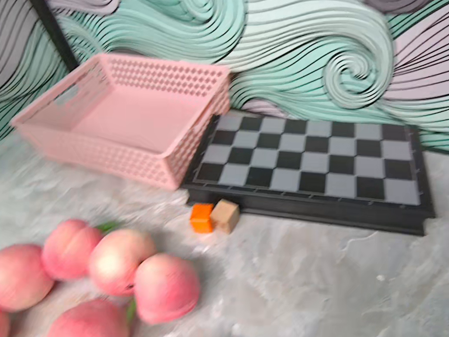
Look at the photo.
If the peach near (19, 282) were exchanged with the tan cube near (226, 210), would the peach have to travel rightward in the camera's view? Yes.
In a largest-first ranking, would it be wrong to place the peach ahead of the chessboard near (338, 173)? Yes.
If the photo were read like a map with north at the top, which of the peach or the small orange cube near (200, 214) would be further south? The peach.
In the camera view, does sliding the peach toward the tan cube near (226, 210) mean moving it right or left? Right.
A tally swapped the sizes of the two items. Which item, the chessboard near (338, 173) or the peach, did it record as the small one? The chessboard.
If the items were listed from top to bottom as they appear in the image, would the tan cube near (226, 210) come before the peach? Yes.
